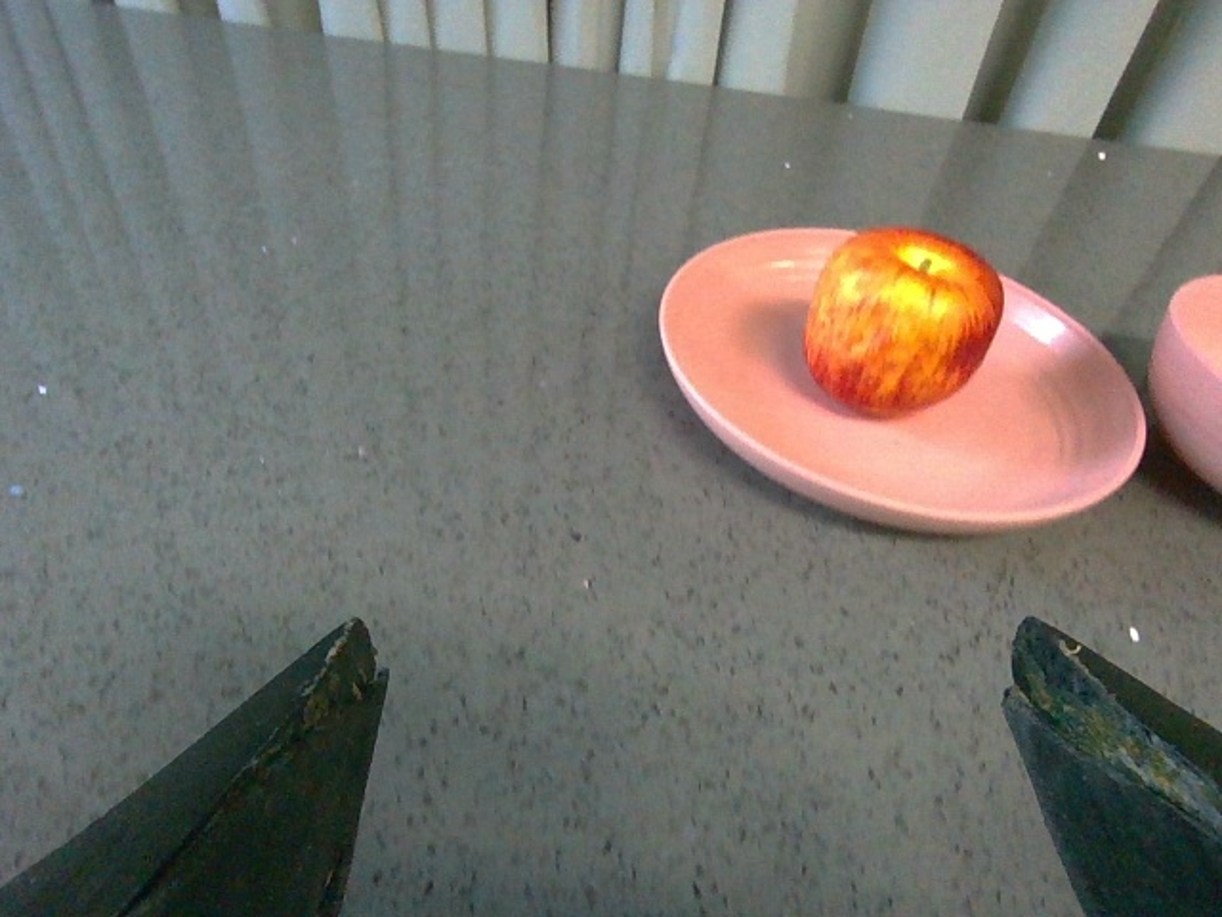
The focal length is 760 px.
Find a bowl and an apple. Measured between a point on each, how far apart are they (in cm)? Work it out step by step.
Bowl: pixel (1194, 373), depth ≈ 27.7 cm
Apple: pixel (902, 318), depth ≈ 27.0 cm
Offset in the image plane ≈ 11.3 cm
Depth offset = 27.7 − 27.0 = 0.7 cm
Total distance = √(offset in the image plane² + depth offset²) = √(11.3² + 0.7²) = 11.3 cm
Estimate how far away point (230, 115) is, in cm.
51.1
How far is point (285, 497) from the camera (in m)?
0.26
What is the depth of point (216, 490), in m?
0.26
